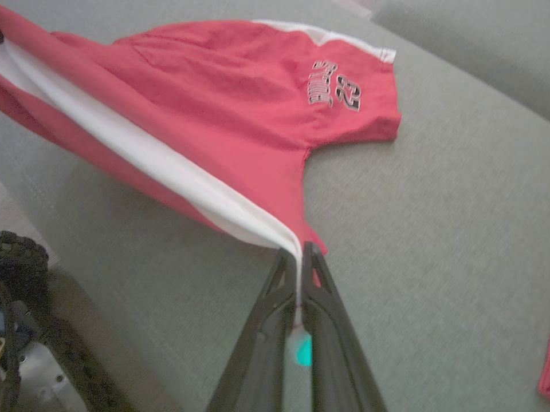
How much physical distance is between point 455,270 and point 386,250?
59 mm

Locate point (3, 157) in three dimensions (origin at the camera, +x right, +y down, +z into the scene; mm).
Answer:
(-288, -52, 313)

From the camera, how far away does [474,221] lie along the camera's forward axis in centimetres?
24.4

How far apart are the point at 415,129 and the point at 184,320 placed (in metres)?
0.291

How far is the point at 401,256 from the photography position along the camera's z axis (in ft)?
0.747

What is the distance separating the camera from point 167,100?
25.8cm

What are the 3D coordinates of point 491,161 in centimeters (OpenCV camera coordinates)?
(22.8, -4.8, 28.3)

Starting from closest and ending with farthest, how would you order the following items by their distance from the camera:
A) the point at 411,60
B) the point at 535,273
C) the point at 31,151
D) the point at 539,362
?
the point at 539,362 < the point at 535,273 < the point at 31,151 < the point at 411,60

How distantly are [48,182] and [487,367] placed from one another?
0.417 metres

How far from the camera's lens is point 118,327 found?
0.227 metres

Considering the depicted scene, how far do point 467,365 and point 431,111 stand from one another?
0.262 metres

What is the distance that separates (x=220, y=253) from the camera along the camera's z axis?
237 millimetres

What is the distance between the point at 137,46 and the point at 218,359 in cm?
29.6

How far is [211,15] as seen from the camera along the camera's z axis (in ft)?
1.320

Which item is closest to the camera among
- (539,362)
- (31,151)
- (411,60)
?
(539,362)

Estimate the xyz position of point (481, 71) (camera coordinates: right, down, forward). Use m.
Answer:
(0.378, -0.248, 0.502)

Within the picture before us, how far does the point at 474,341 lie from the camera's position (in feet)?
0.640

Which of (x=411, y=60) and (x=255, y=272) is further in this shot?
(x=411, y=60)

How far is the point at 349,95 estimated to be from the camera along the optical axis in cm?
30.3

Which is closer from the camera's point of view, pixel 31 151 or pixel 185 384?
pixel 185 384

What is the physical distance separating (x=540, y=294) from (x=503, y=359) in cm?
7.0

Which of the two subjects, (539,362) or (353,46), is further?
(353,46)

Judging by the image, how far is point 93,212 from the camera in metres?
0.268
